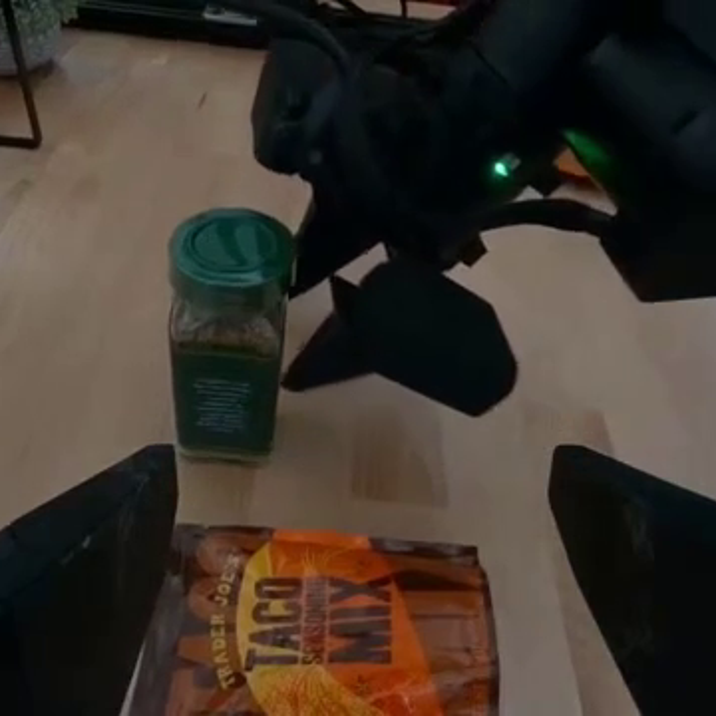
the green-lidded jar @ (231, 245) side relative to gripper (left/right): Left.
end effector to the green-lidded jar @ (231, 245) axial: 12.1 centimetres.
